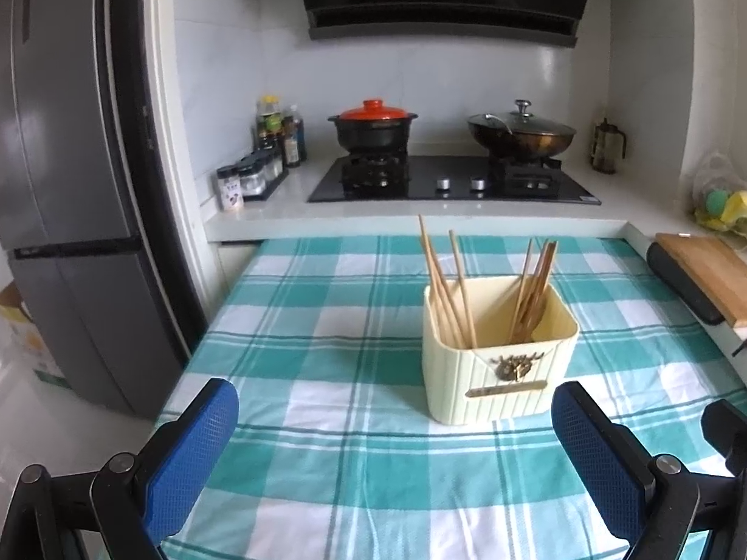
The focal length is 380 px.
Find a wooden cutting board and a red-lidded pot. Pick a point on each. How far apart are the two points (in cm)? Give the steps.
Wooden cutting board: pixel (704, 259), depth ≈ 57.9 cm
Red-lidded pot: pixel (377, 127), depth ≈ 93.6 cm
Difference across the image ≈ 77.4 cm
Depth difference = 93.6 - 57.9 = 35.7 cm
Distance = sqrt(difference across the image^2 + depth difference^2) = sqrt(77.4^2 + 35.7^2) = 85.2 cm
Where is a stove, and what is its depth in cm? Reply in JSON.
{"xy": [380, 176], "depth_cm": 100.2}
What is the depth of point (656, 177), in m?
0.917
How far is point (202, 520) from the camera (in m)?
0.302
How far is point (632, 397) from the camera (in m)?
0.423
